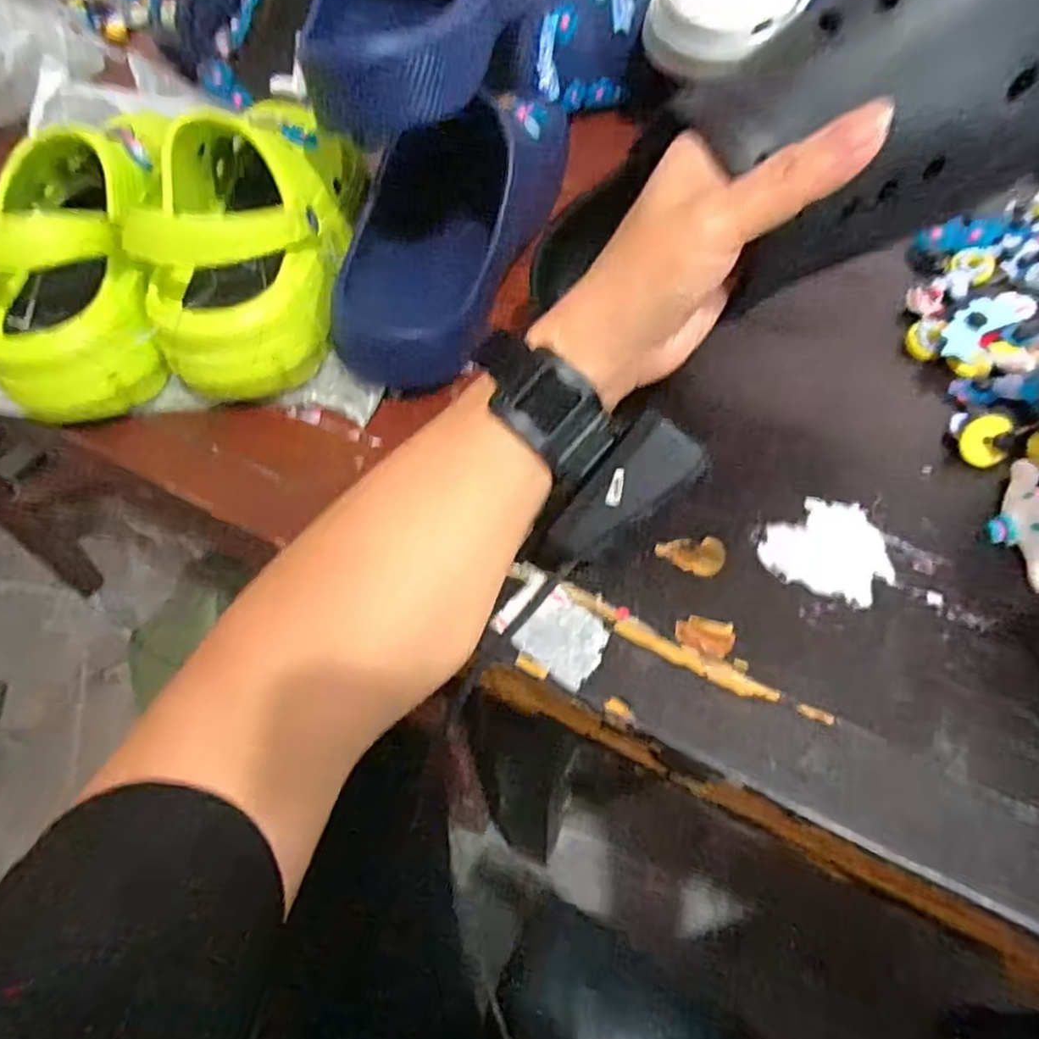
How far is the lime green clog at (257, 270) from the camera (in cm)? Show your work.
Edge pixels: (259, 103), (257, 402)
Physical size ≈ 19.4 cm
Apparent size = √((259 - 257)² + (402 - 103)²) = 299 px
Focal length ≈ 660 px
Distance from the camera = focal length · physical size / apparent size = 660 · 19.4 / 299 = 42.8 cm
